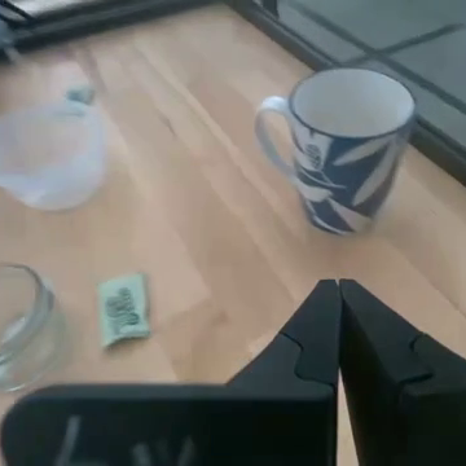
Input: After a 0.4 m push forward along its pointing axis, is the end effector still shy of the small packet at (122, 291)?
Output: No.
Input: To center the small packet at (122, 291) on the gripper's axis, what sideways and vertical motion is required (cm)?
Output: left: 13.9, down: 9.7
